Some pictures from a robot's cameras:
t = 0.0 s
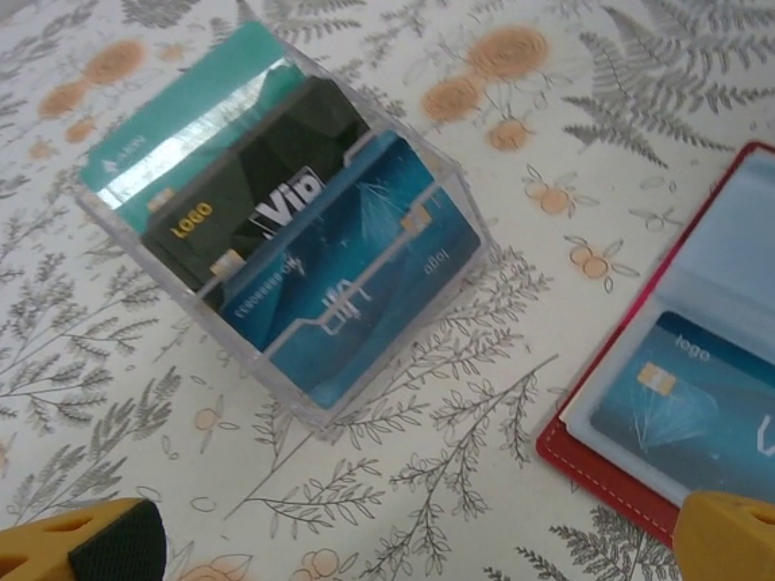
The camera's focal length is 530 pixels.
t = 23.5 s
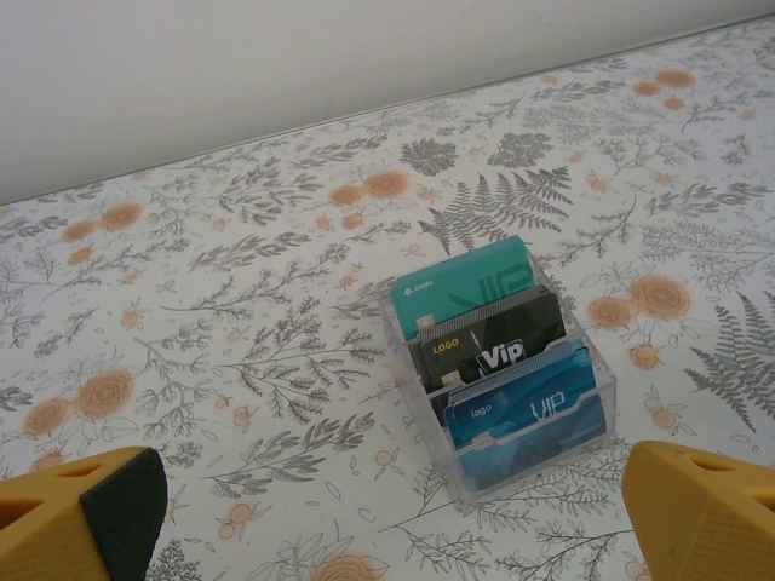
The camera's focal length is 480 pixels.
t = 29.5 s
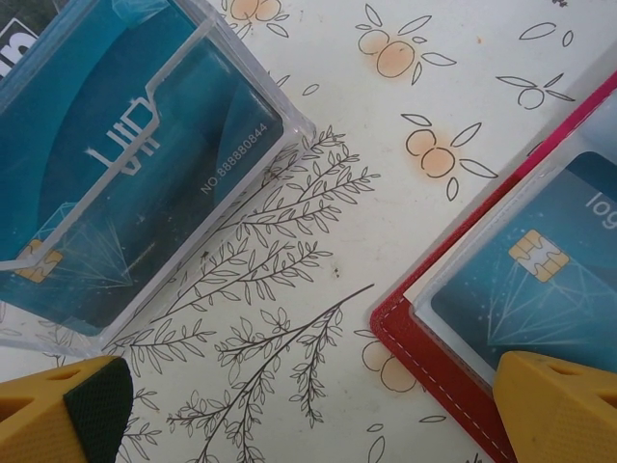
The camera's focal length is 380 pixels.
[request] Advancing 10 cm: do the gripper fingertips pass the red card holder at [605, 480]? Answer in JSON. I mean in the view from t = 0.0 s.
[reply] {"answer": true}
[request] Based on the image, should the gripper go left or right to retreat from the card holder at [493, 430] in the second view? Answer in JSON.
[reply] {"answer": "left"}
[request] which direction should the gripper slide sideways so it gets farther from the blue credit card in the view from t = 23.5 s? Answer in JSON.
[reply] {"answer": "left"}
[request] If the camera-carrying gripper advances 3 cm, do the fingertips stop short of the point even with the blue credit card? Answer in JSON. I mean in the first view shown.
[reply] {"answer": true}
